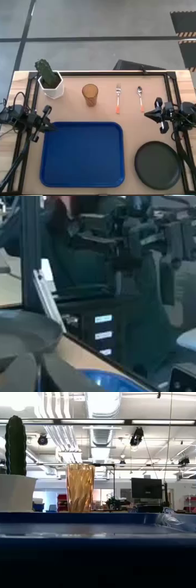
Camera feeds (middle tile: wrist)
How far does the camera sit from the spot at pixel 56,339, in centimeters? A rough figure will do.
67 cm
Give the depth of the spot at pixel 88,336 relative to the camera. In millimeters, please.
916 mm
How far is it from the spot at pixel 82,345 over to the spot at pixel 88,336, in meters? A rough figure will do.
0.19 m
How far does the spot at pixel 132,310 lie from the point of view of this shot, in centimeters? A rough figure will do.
101 cm
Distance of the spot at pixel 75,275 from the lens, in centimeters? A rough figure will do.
105 cm
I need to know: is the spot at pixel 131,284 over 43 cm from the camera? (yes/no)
yes
